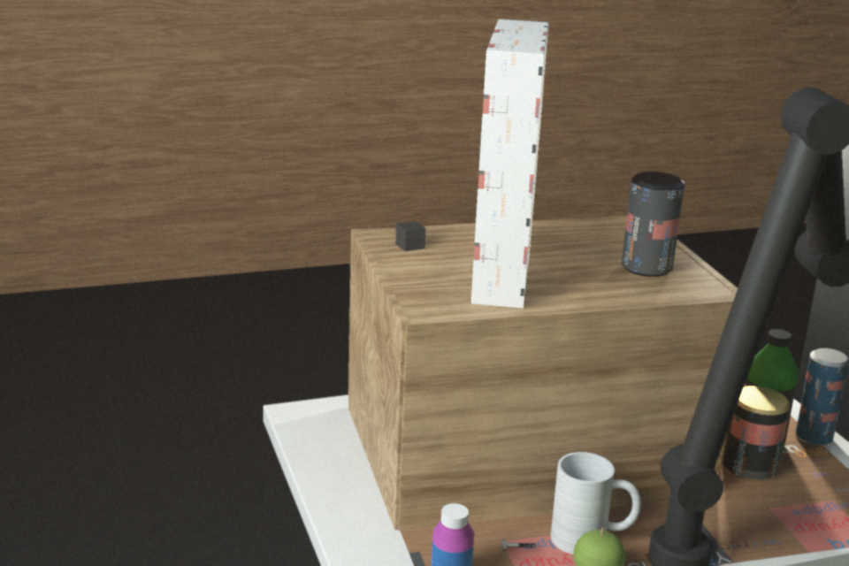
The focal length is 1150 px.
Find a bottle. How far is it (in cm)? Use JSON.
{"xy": [453, 538], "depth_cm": 128.0}
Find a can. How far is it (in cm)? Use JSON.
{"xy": [822, 396], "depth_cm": 160.4}
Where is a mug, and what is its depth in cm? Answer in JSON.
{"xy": [586, 499], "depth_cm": 134.8}
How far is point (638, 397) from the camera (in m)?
1.420
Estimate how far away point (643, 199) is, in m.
1.420
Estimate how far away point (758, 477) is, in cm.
153.9
